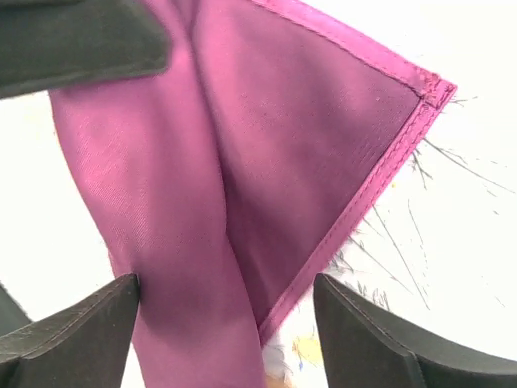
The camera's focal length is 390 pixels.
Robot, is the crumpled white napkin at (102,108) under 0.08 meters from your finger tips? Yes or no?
No crumpled white napkin in view.
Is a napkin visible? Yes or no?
Yes.
